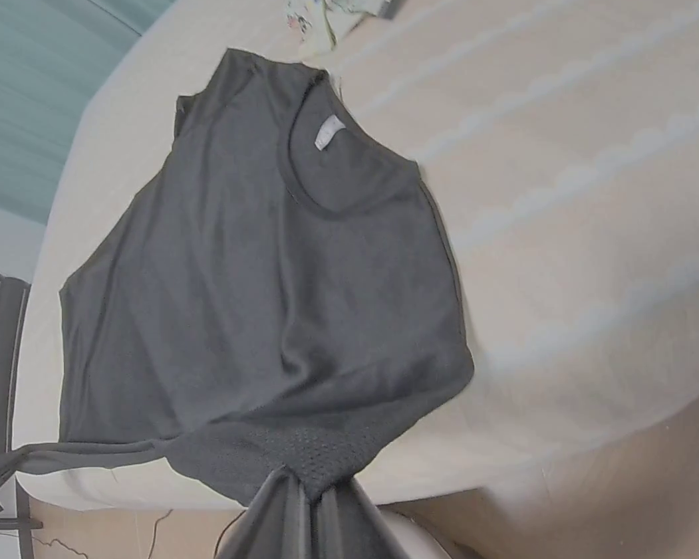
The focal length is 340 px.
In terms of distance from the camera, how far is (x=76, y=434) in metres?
0.363

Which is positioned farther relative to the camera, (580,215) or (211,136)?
(211,136)

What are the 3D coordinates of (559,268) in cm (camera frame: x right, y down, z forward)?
(11.9, -0.7, 18.3)

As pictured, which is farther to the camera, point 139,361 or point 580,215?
point 139,361

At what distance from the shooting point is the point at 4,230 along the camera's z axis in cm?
163.7

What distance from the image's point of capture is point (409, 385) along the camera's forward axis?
0.641ft

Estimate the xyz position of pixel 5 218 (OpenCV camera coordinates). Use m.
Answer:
(-2.365, -0.452, 1.669)

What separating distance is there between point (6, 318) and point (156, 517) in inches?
67.70

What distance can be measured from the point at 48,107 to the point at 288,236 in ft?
7.077

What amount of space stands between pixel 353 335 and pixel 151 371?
240 millimetres

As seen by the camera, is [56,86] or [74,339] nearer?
[74,339]

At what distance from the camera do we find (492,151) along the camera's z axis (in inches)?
8.72

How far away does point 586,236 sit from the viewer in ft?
0.588

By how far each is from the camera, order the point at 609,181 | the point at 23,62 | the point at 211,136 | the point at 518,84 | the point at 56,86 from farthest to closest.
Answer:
the point at 56,86 > the point at 23,62 > the point at 211,136 > the point at 518,84 > the point at 609,181

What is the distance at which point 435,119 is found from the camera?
25.1 cm

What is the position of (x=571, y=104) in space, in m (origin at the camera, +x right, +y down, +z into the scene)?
(0.153, -0.117, 0.201)

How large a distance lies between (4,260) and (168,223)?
236.0cm

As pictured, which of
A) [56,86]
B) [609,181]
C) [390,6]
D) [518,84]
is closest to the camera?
[609,181]

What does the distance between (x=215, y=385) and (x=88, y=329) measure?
32.2 cm

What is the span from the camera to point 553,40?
0.717ft

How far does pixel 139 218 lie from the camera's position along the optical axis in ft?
1.414

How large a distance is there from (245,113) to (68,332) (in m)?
0.473

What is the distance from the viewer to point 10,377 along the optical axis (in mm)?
1381
